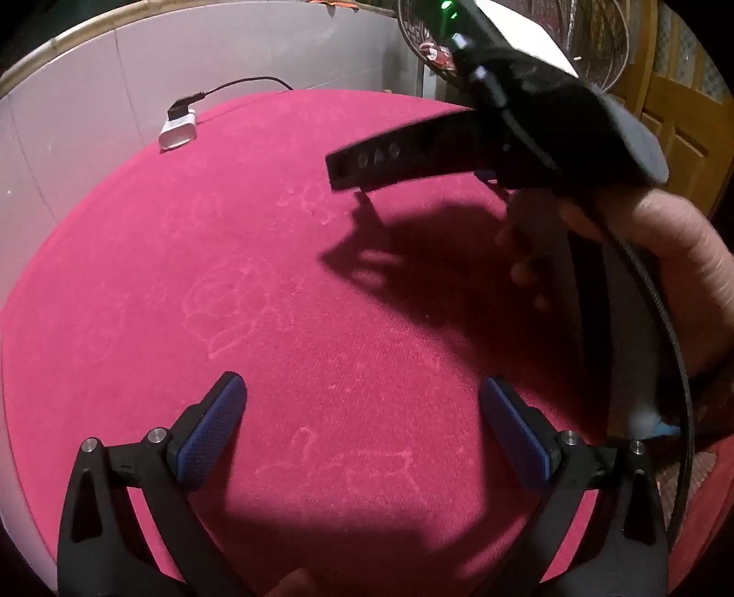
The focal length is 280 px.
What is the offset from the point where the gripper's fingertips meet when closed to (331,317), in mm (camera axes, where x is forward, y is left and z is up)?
(2, 14, 27)

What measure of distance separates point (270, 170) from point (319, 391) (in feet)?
0.627

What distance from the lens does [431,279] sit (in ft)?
0.479

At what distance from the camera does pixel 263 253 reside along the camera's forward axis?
0.157 m

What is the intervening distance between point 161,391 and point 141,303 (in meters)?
0.065

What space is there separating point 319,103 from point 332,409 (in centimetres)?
39.4

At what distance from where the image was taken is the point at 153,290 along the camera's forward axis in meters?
0.142

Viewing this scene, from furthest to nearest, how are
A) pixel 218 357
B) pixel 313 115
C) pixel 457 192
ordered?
pixel 313 115 > pixel 457 192 > pixel 218 357

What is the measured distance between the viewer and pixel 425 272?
0.488 ft

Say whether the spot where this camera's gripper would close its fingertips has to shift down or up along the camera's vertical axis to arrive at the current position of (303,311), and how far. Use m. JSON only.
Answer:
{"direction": "up", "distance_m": 0.030}

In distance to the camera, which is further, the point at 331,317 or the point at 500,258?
the point at 500,258

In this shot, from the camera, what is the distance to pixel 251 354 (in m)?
0.121

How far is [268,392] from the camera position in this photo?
0.111 meters

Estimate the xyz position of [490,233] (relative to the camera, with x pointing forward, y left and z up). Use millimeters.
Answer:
(169, -85, 45)

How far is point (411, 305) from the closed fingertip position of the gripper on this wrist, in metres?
0.041

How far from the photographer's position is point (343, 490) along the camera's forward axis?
90 mm

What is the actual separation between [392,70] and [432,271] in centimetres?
140.6

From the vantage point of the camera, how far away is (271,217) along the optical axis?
17.6 centimetres

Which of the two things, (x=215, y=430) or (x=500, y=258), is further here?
(x=500, y=258)

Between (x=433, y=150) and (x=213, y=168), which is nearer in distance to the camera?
(x=433, y=150)

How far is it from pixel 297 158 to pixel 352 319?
6.80 inches

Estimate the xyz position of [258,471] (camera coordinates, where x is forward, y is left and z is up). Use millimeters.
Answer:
(92, 42, -68)

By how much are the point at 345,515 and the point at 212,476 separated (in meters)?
0.057

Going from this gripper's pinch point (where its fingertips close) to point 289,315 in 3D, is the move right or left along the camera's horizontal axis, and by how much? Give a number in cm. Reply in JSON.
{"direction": "left", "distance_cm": 3.5}

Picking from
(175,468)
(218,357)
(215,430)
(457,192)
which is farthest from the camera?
(457,192)

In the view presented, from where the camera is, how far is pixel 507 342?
0.125 meters

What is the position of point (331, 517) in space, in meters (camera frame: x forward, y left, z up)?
(0.083, 0.012, -0.081)
